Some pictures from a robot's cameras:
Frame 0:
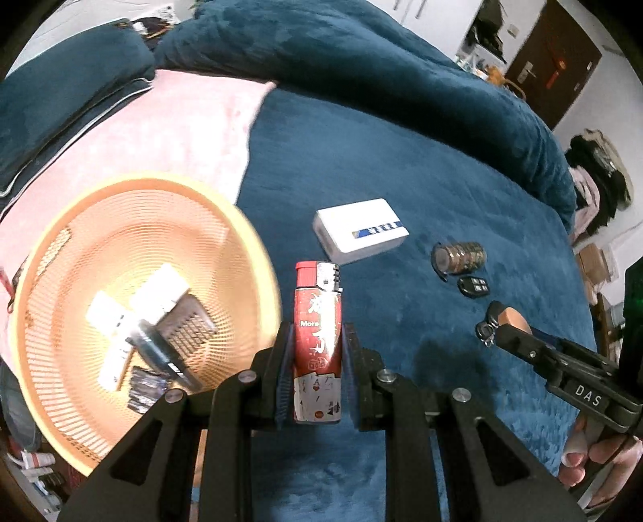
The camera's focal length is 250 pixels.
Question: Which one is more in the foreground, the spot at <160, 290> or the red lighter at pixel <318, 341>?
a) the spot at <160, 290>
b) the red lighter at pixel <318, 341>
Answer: b

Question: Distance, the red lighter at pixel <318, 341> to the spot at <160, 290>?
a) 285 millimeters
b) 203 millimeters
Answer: b

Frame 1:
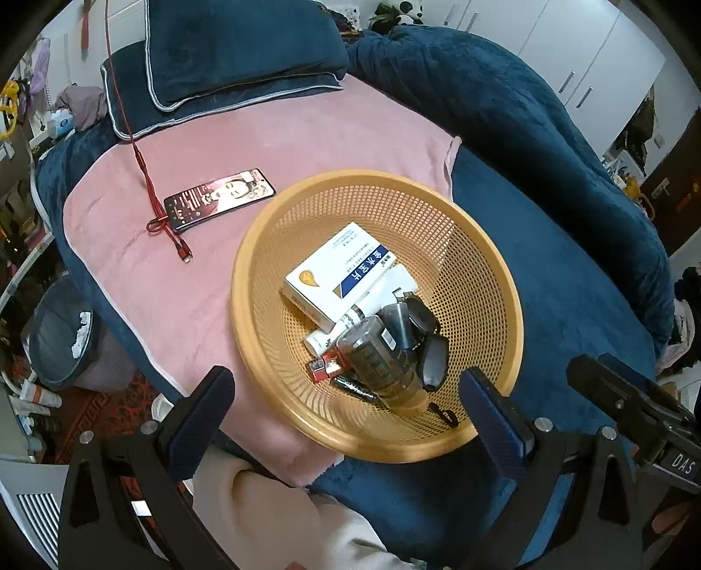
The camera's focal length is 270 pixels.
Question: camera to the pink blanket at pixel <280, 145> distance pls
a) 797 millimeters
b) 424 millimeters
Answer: b

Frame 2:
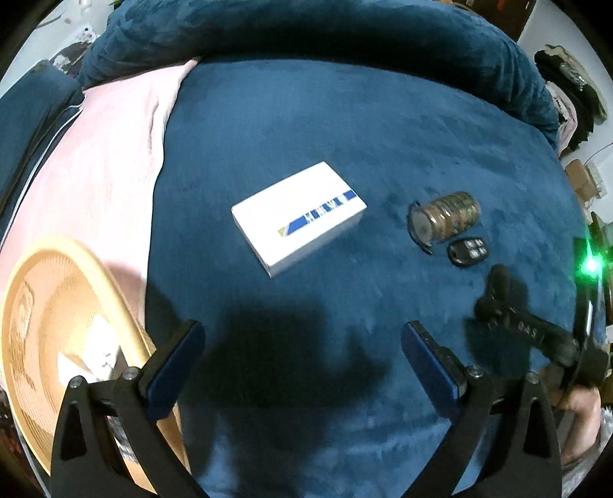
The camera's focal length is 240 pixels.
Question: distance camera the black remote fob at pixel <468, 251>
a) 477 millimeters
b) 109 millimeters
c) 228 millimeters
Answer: c

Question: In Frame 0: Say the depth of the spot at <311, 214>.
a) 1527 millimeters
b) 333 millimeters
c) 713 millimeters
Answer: b

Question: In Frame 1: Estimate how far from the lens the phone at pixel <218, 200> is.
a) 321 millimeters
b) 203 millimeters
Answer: a

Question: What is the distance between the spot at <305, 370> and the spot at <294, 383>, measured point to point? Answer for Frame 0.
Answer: 10 millimeters.

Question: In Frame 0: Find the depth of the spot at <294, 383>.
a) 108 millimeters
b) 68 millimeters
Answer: a

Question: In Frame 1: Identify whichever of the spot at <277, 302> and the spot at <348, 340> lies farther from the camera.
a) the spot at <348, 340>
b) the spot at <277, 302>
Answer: b

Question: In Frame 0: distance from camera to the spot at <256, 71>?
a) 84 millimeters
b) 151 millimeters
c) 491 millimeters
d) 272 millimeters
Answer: c

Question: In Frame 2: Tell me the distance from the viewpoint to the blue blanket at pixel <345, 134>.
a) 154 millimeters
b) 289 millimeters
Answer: b

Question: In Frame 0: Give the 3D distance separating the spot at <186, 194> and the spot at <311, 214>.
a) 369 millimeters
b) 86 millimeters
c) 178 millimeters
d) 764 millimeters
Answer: c

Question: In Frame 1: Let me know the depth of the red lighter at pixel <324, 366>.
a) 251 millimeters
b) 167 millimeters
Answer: a

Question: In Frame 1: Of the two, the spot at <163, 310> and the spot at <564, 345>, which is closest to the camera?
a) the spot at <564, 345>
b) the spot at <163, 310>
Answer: b

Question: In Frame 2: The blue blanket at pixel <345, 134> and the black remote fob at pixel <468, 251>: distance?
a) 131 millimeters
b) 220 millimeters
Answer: b

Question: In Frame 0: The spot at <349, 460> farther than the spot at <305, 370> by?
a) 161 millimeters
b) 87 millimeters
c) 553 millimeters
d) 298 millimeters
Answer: b

